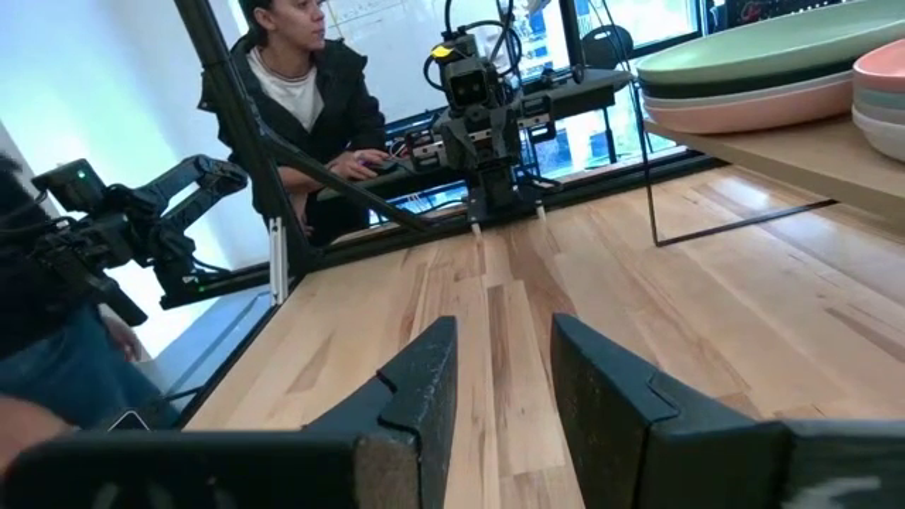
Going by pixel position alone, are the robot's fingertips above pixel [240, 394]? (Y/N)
Y.
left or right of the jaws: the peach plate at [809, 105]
Right.
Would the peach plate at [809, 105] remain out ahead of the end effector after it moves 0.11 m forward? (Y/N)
Y.
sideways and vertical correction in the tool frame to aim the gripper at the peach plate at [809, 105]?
Right by 0.207 m, up by 0.044 m.
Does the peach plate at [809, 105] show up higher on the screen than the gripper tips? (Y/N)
Y.
